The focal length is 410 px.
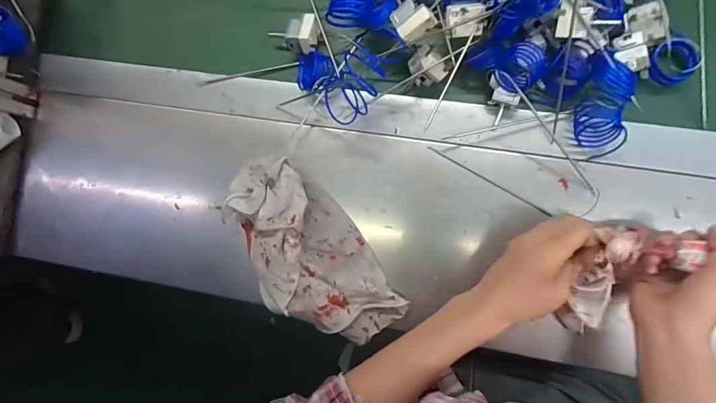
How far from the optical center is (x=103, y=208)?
528 mm

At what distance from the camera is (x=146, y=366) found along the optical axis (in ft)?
5.656

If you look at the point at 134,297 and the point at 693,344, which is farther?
the point at 134,297

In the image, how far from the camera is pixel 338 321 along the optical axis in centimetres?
46.9

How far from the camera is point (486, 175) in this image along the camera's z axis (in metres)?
0.448

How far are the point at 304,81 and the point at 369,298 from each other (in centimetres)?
26.1

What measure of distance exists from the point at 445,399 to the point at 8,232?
57.3 cm

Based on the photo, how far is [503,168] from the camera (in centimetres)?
45.3

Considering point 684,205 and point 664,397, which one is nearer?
point 664,397

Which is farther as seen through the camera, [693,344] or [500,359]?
[500,359]

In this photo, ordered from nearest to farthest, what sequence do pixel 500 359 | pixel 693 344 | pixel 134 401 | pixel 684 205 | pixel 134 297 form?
pixel 693 344
pixel 684 205
pixel 500 359
pixel 134 297
pixel 134 401

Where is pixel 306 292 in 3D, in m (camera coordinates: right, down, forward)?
(-0.059, 0.104, 0.466)

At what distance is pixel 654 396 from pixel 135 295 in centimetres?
156.2

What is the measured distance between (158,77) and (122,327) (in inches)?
52.80

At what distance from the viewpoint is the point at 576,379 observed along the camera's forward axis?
496mm

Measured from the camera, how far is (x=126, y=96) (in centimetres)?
51.2

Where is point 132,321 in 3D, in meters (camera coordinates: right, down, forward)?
(-0.828, 0.440, 1.500)

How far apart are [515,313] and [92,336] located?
157.1 centimetres

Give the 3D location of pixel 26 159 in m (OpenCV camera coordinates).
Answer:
(-0.428, -0.054, 0.527)

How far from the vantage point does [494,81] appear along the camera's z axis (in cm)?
43.6

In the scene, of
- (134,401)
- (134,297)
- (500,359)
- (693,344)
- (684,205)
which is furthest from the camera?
(134,401)

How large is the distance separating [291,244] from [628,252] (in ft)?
1.029

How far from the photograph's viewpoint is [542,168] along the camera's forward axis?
0.451 m
